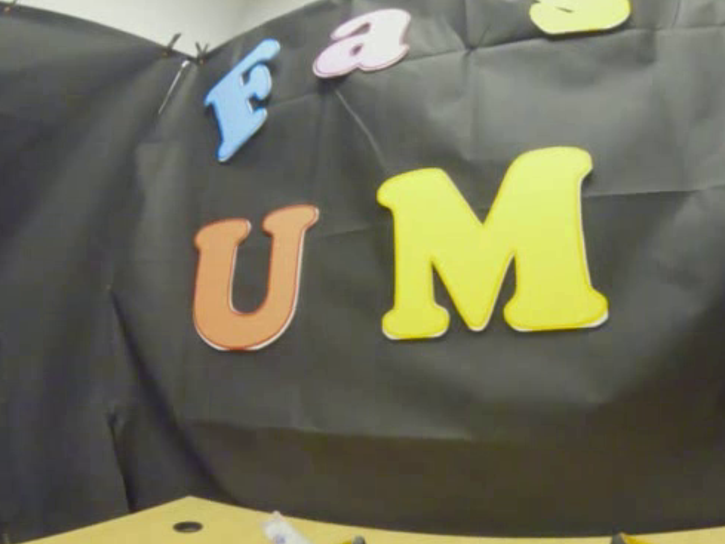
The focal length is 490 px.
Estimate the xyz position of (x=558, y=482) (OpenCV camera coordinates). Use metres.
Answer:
(0.258, 0.331, 0.559)

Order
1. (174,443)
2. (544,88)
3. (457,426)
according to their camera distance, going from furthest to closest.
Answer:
(174,443), (544,88), (457,426)

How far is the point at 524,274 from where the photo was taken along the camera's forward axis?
653 millimetres

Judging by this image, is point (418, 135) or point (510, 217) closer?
point (510, 217)

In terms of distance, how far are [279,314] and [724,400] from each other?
28.36 inches

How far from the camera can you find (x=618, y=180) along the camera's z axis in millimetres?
610

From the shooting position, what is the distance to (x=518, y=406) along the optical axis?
1.966 ft

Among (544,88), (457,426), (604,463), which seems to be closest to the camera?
(604,463)

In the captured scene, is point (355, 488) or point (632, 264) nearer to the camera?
point (632, 264)

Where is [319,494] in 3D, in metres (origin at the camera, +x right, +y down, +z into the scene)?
(-0.092, 0.406, 0.712)

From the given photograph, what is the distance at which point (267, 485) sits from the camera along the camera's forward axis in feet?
2.52

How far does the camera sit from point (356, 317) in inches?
30.20

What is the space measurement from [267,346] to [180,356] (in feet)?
0.91

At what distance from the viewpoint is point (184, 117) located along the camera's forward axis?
4.266 feet

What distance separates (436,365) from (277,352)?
0.30 m

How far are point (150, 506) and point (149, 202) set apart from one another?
0.88m

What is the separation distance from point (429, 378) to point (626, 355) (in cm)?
28.4

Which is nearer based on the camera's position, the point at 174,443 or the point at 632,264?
the point at 632,264

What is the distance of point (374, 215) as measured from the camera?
2.683 feet

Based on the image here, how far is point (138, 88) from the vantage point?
4.379 ft

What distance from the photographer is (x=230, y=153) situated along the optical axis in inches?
43.42

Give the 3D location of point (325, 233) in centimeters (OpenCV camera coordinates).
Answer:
(-6.8, -7.8, 85.3)
